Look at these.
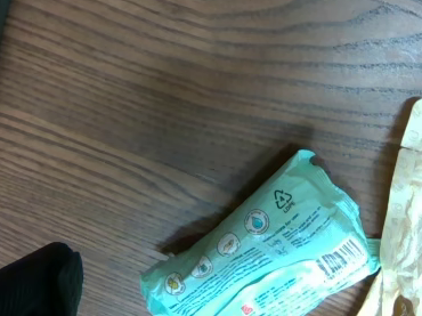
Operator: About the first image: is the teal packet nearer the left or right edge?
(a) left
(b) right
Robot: b
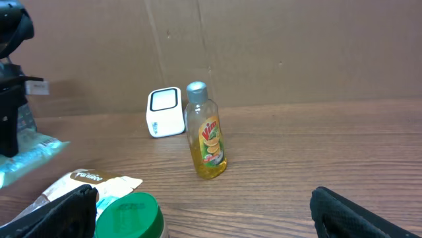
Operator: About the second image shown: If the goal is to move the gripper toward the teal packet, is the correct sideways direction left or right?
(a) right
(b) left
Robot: b
